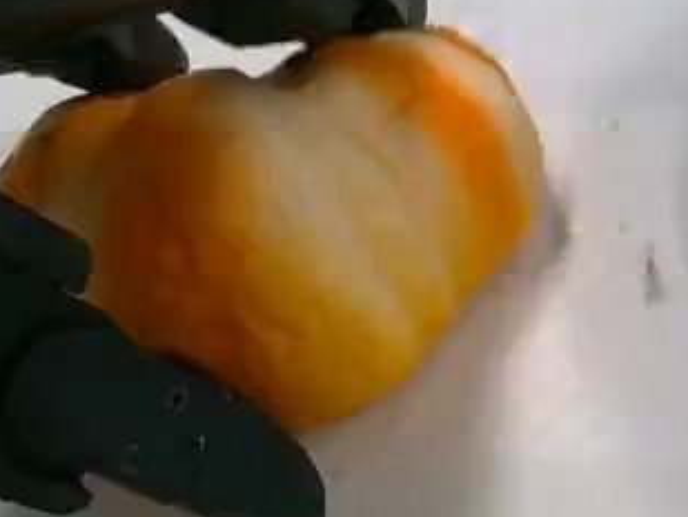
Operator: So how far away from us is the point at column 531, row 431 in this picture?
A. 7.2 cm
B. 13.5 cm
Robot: B. 13.5 cm
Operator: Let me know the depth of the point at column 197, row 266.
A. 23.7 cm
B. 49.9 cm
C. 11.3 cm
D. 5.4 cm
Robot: C. 11.3 cm
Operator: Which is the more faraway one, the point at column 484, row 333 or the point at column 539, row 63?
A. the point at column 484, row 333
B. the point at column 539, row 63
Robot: B. the point at column 539, row 63
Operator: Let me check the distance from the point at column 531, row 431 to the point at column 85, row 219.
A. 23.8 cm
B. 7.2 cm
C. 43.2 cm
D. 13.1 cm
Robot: B. 7.2 cm
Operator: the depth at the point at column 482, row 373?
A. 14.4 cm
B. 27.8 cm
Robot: A. 14.4 cm
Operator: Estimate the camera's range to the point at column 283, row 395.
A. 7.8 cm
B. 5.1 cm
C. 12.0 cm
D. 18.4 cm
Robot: C. 12.0 cm
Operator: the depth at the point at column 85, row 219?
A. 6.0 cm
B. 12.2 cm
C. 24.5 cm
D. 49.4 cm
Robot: B. 12.2 cm
